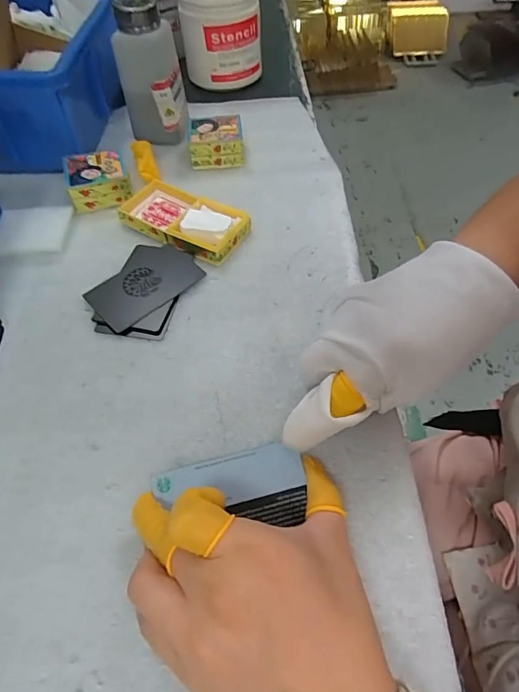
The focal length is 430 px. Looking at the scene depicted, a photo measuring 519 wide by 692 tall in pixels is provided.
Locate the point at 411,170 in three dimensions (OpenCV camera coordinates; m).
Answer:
(0.613, -0.709, 1.706)

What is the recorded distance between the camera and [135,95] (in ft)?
1.368

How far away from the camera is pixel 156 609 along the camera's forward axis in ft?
0.591

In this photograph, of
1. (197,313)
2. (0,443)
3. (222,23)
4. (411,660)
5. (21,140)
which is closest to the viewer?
(411,660)

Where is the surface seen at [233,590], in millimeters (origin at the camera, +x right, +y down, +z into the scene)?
(-10, 97, 171)

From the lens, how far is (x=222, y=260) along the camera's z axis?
0.354 metres

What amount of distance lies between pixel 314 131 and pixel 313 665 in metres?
0.475

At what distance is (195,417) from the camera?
0.899 ft

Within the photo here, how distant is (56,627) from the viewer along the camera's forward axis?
0.700 ft

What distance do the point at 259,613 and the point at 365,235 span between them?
4.744 feet

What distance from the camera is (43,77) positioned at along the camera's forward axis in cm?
35.5

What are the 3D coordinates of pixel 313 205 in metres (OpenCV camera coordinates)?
(0.050, -0.130, 0.393)

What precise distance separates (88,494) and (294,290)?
0.201 m

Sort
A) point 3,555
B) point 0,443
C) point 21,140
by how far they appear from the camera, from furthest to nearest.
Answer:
point 21,140, point 0,443, point 3,555

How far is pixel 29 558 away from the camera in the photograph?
232 millimetres

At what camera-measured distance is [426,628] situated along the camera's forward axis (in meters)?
0.213

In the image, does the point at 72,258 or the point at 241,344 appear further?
the point at 72,258

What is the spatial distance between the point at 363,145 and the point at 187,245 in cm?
168.6

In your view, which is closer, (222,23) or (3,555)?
(3,555)

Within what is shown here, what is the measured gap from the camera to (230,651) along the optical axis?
166 millimetres

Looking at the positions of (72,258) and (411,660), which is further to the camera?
(72,258)

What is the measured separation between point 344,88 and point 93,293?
2087 millimetres

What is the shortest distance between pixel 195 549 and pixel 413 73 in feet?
8.041
